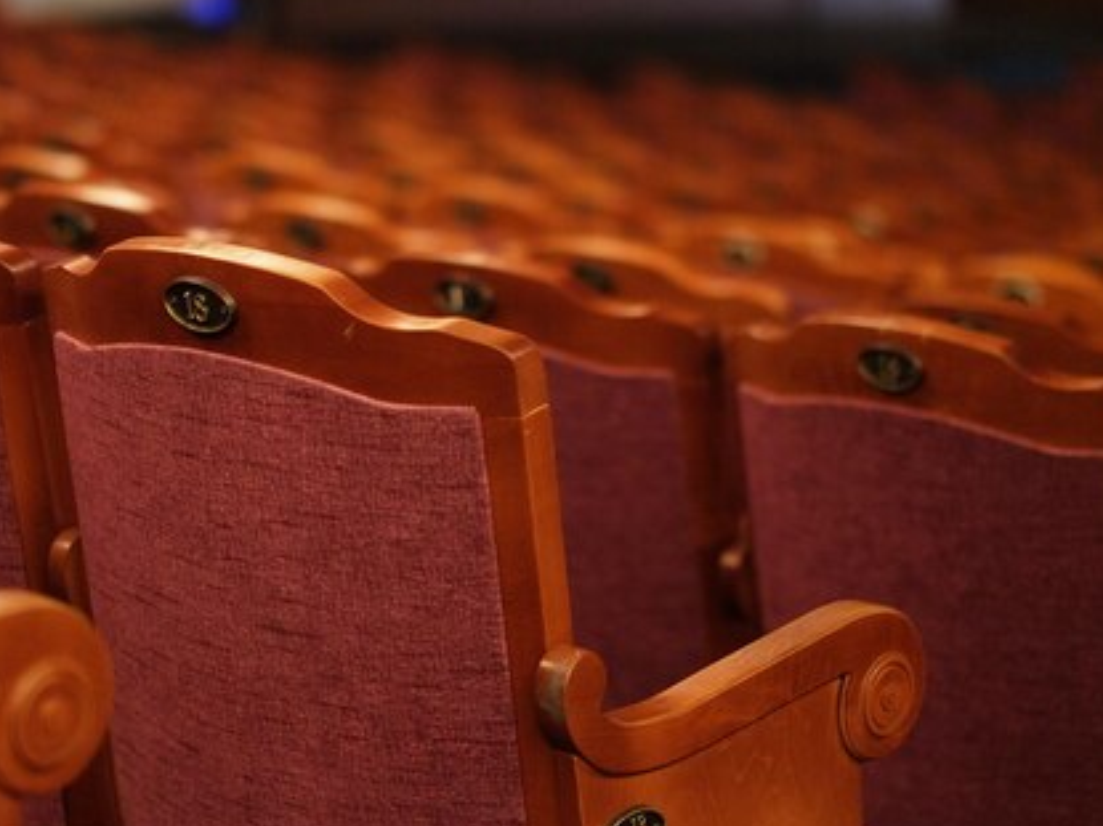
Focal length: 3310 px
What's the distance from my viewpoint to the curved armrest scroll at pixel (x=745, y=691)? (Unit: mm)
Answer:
3064 millimeters
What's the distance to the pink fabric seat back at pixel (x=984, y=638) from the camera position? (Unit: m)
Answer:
3.671 meters
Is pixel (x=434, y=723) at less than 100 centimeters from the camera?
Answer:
No
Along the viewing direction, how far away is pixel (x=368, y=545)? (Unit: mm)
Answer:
2879 millimeters
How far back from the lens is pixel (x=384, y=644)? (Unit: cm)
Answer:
290.8 centimeters
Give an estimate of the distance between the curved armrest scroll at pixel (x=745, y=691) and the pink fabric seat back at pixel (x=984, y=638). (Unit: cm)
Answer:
69.5 centimeters
